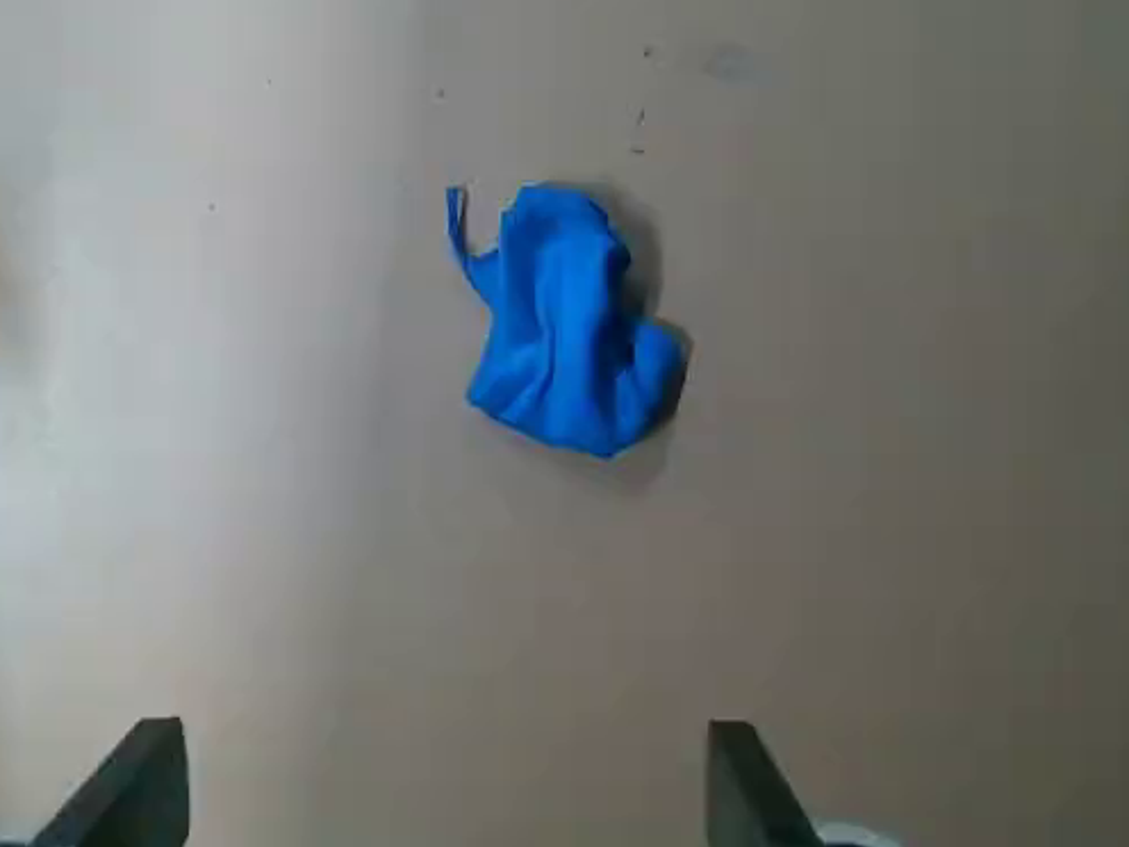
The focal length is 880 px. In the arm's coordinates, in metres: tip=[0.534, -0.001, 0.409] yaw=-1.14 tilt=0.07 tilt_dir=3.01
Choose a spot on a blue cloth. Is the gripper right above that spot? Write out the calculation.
Blue cloth: at (577, 372)
Where the gripper would land: (513, 400)
Error right in the image ~ 0.037 m
Error up in the image ~ 0.019 m
Image right, in the arm's axes = (cos(yaw), sin(yaw)) = (cos(-1.14), sin(-1.14)) = (0.418, -0.909)
Image up, in the arm's axes = (-sin(yaw), cos(yaw)) = (0.909, 0.418)
Move = error right * image right + error up * image up = 0.037 * (0.418, -0.909) + 0.019 * (0.909, 0.418) = (0.033, -0.026) m
Target = tip + move = (0.534, -0.001) + (0.033, -0.026) = (0.567, -0.027) m
Length of the move = sqrt(0.033**2 + (-0.026)**2) = 0.042 m
Lined up (within 0.02 m)? 0.042 >= 0.02, so no
